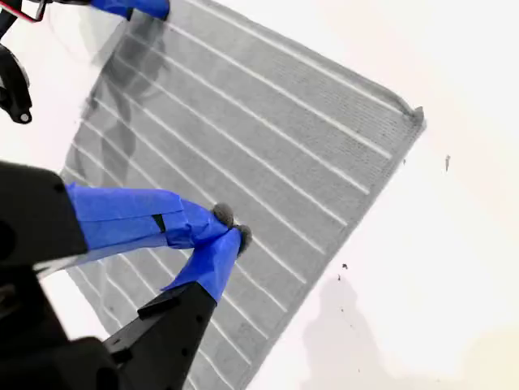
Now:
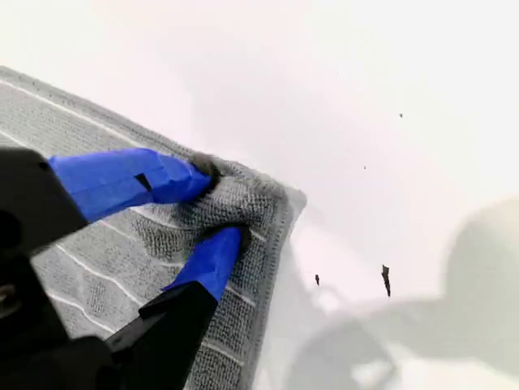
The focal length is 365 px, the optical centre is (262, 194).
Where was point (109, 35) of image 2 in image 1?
[329, 35]
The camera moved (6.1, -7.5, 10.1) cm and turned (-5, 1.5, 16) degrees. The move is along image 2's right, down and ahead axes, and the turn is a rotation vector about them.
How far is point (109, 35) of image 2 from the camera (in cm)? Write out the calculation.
Same point in image 1: (329, 35)
Lens distortion: small
Corrected for the turn = (329, 35) rotated by (5, -1.5, -16) degrees = (269, -15)
Shift in x = 269 - 109 = 160 px
Pixels from centre = 269 - 262 = 7 px
Depth = (focal length × move right - pixels from centre × move ahead) / shift = (365 × 6.1 - 7 × 10.1) / 160 = (2226.5 - 70.7) / 160 = 2155.8 / 160 = 13.5 cm
